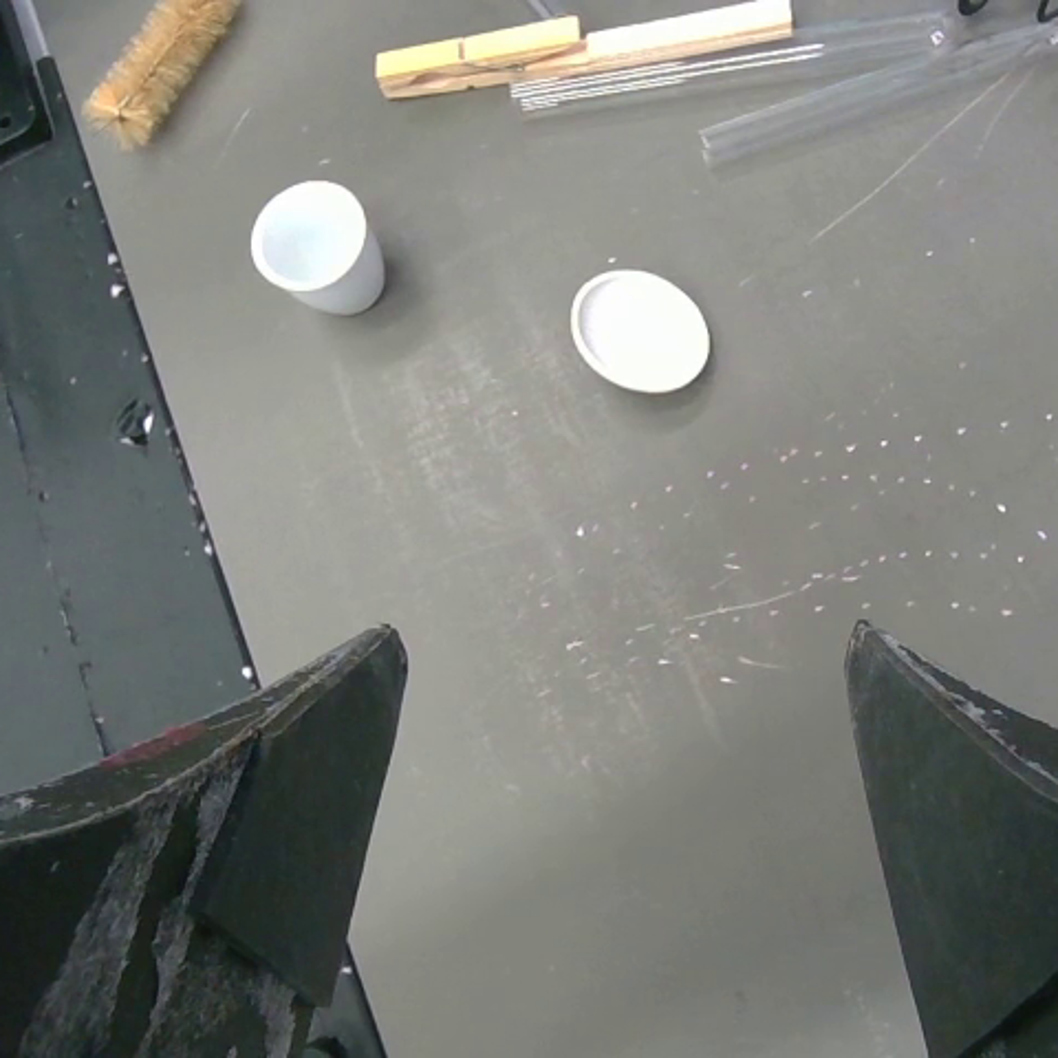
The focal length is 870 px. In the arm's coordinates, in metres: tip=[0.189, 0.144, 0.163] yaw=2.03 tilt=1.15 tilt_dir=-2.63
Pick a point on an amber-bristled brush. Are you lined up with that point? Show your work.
Amber-bristled brush: pixel (164, 56)
Where the gripper would land if it went straight down: (686, 715)
Offset right in the image ~ -0.230 m
Offset up in the image ~ 0.289 m
Image right, in the arm's axes = (cos(yaw), sin(yaw)) = (cos(2.03), sin(2.03)) = (-0.443, 0.896)
Image up, in the arm's axes = (-sin(yaw), cos(yaw)) = (-0.896, -0.443)
Move = offset right * image right + offset up * image up = -0.230 * (-0.443, 0.896) + 0.289 * (-0.896, -0.443) = (-0.157, -0.334) m
New position = tip + move = (0.189, 0.144) + (-0.157, -0.334) = (0.032, -0.190) m
Distance to move = sqrt((-0.157)**2 + (-0.334)**2) = 0.369 m
Lined up (within 0.02 m)? 0.369 >= 0.02, so no
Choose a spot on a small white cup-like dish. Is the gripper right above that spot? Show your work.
Small white cup-like dish: pixel (316, 247)
Where the gripper would land if it went straight down: (686, 715)
Offset right in the image ~ -0.140 m
Offset up in the image ~ 0.176 m
Image right, in the arm's axes = (cos(yaw), sin(yaw)) = (cos(2.03), sin(2.03)) = (-0.443, 0.896)
Image up, in the arm's axes = (-sin(yaw), cos(yaw)) = (-0.896, -0.443)
Move = offset right * image right + offset up * image up = -0.140 * (-0.443, 0.896) + 0.176 * (-0.896, -0.443) = (-0.096, -0.203) m
New position = tip + move = (0.189, 0.144) + (-0.096, -0.203) = (0.093, -0.059) m
Distance to move = sqrt((-0.096)**2 + (-0.203)**2) = 0.225 m
Lined up (within 0.02 m)? 0.225 >= 0.02, so no
